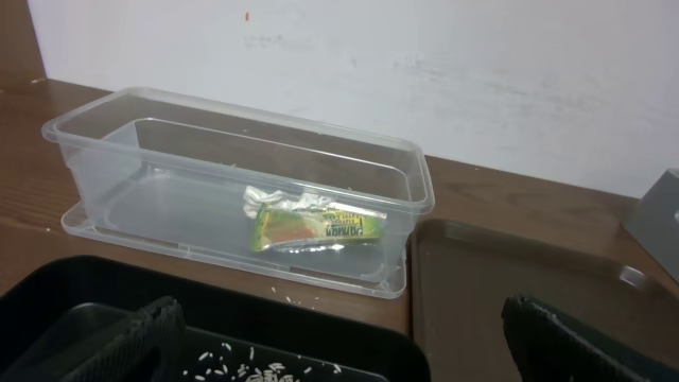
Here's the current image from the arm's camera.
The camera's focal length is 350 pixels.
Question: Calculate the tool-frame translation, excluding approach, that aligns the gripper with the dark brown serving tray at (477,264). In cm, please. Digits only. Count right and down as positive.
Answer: [+15.1, +16.9]

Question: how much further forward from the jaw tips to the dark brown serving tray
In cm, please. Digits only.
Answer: 23.8

